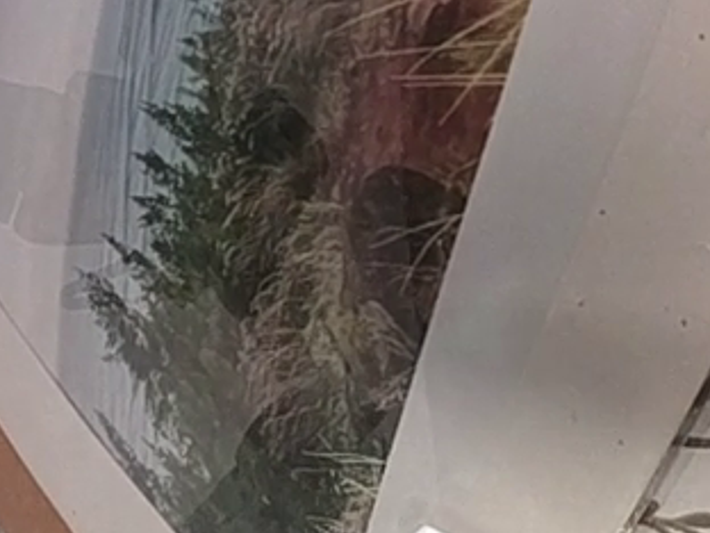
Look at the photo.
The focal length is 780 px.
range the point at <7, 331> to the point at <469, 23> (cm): 20.9
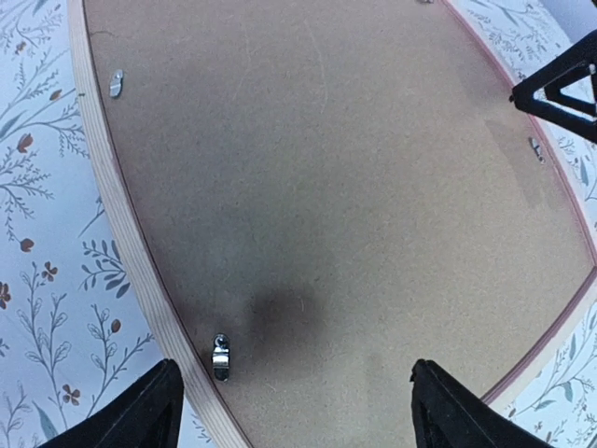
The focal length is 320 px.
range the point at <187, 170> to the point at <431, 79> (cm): 18.0
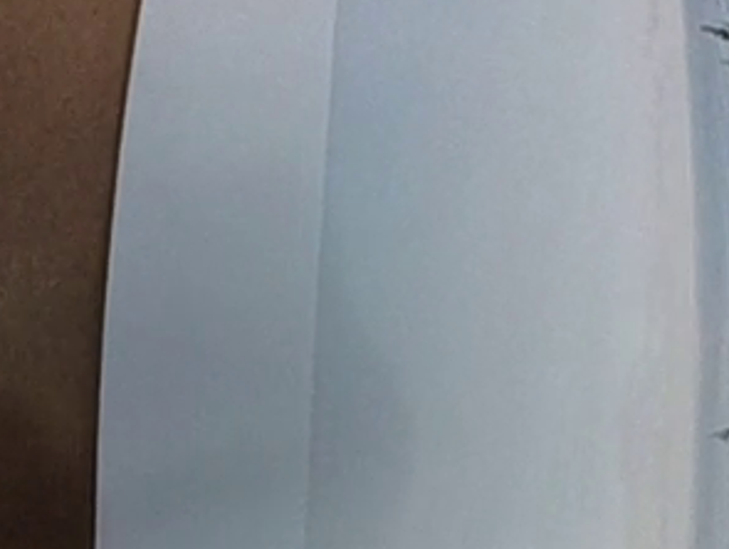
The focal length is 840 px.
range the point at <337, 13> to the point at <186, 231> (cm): 5.5
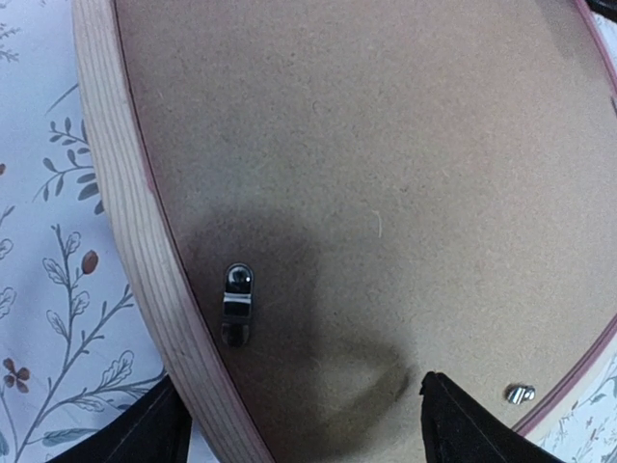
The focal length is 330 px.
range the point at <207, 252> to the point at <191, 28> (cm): 8.1
